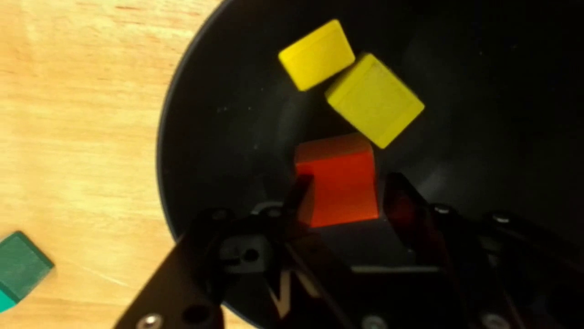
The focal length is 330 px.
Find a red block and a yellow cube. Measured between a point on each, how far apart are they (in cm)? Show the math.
Red block: pixel (340, 178), depth ≈ 15.3 cm
Yellow cube: pixel (376, 103), depth ≈ 14.4 cm
Gap across the image ≈ 3.6 cm
Depth gap = 15.3 − 14.4 = 0.9 cm
Straight-line distance = √(gap across the image² + depth gap²) = √(3.6² + 0.9²) = 3.7 cm
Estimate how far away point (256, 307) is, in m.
0.145
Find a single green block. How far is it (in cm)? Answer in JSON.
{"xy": [20, 265], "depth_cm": 20.0}
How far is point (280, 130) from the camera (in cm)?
17.3
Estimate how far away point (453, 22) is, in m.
0.143
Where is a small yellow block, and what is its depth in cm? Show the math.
Location: (317, 54)
Opposite edges: (306, 35), (330, 76)
Span in the image = √((330 − 306)² + (76 − 35)²) = 48 px
True span ≈ 1.9 cm
Depth = focal length × true span ÷ span in the image = 330 × 1.9 ÷ 48 = 13.1 cm
